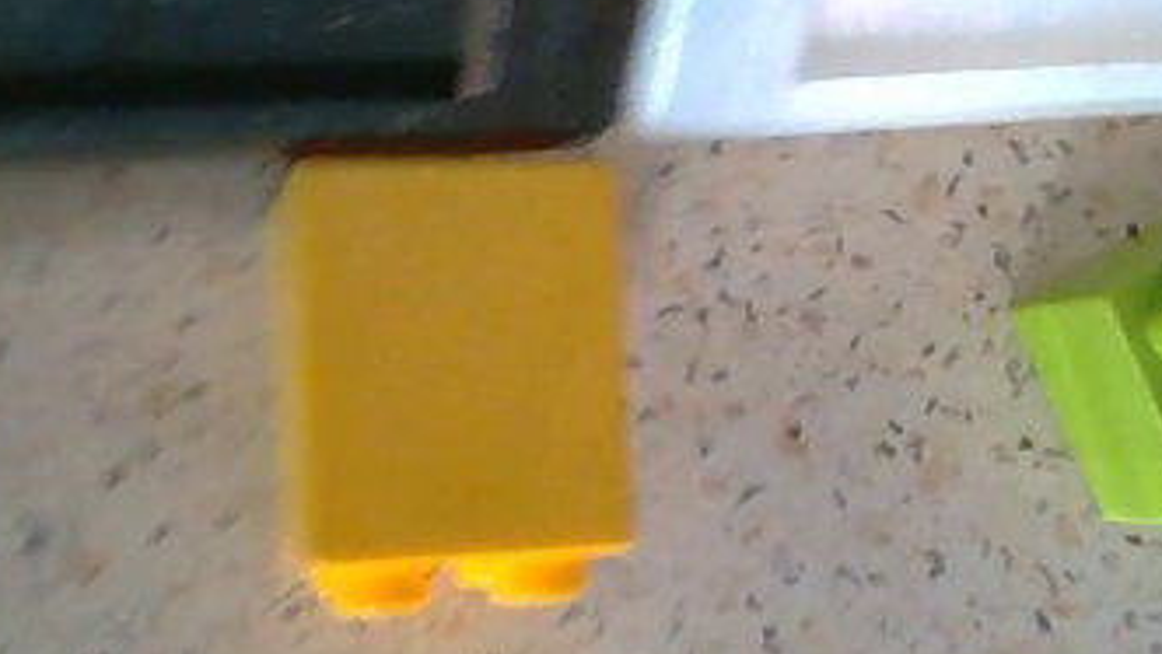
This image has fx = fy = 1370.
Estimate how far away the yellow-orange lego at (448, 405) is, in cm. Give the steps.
Physical span ≈ 4.0 cm
Edges: (442, 158), (453, 578)
Span in the image = √((453 - 442)² + (578 - 158)²) = 420 px
Distance from the camera = focal length · physical span / span in the image = 1370 · 4.0 / 420 = 13.0 cm
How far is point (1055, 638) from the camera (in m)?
0.17
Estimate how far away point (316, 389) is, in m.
0.13
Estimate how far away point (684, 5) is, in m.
0.12
